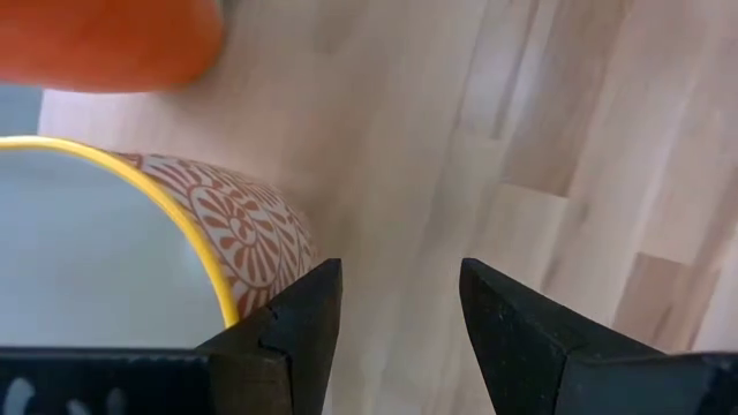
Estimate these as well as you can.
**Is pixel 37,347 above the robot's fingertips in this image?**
No.

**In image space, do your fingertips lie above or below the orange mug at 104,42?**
The fingertips appear below the orange mug at 104,42 in the picture.

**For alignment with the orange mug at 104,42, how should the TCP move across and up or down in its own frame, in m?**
You'd move 0.089 meters to the left and 0.065 meters up.

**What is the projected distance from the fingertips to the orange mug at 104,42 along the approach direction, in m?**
Around 0.022 meters forward.

